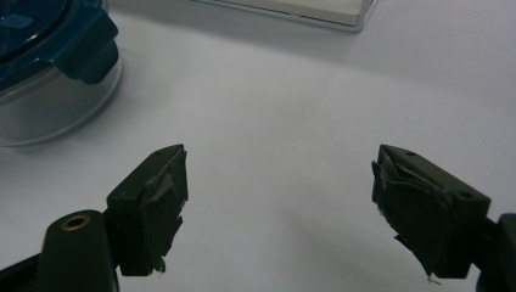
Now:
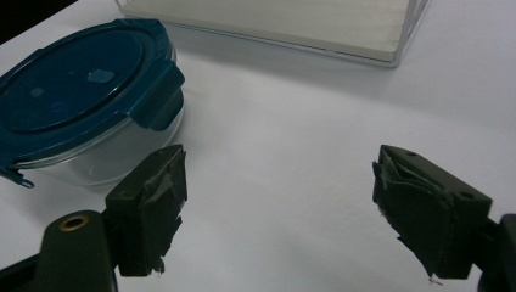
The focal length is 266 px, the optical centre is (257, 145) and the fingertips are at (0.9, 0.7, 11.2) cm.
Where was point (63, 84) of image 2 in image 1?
out of view
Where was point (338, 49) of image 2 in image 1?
[300, 12]
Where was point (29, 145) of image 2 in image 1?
out of view
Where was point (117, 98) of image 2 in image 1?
[38, 46]
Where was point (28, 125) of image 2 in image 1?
out of view
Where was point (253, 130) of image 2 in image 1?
[203, 91]
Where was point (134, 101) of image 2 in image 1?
[59, 48]
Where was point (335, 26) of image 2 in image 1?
out of view
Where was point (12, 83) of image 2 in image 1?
out of view
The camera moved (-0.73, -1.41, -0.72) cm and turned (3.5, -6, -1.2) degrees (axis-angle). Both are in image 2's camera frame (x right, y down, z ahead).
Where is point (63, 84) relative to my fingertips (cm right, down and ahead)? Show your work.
Same point in image 1: out of view, so can't triangulate
Depth ~ 18.3 cm
Right of the camera ~ -13.5 cm
Down from the camera ~ -4.3 cm
Offset = (right, down, depth) - fingertips = (-13.5, -4.3, 18.3) - (0.9, 0.7, 11.2) = (-14.4, -5.0, 7.1) cm
Between the fingers? no
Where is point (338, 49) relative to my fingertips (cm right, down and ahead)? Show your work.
Same point in image 1: (300, 12)
Lens distortion: small
Corrected for the turn = (300, 12) rotated by (-3.5, 6, 1.2) degrees = (330, 30)
Disparity in y = 30 - 49 = -19 px
Pixels from centre = 30 - 145 = -115 px
Depth = (focal length * move down - pixels from centre * move ahead) / disparity = (266 * (-1.41) - (-115) * (-0.72)) / (-19) = (-375.06 - 82.8) / (-19) = -457.86 / (-19) = 24.1 cm
Right of the camera = (x - centre x) * depth / focal length = (338 - 257) * 24.1 / 266 = 7.3 cm
Down from the camera = (y - centre y) * depth / focal length = (49 - 145) * 24.1 / 266 = -8.7 cm
Offset = (right, down, depth) - fingertips = (7.3, -8.7, 24.1) - (0.9, 0.7, 11.2) = (6.4, -9.4, 12.9) cm
Between the fingers? no
